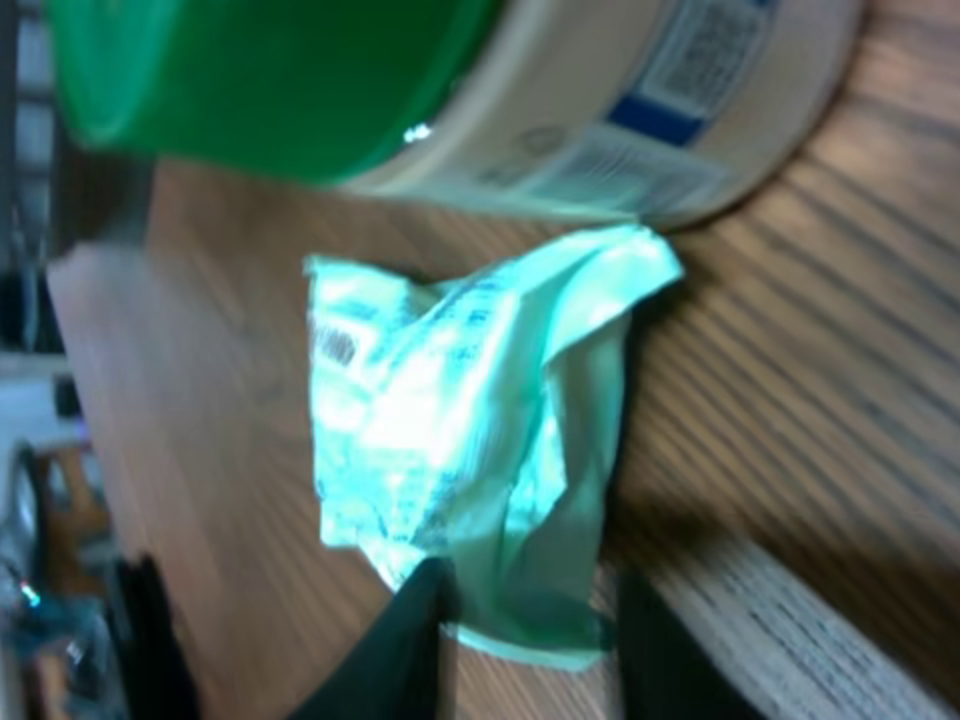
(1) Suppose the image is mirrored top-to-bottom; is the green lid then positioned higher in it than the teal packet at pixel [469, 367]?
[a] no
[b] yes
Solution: a
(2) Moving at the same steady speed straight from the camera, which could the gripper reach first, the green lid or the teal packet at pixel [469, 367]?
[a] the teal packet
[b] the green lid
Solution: b
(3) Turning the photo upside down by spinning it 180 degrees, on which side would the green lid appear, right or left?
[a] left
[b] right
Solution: b
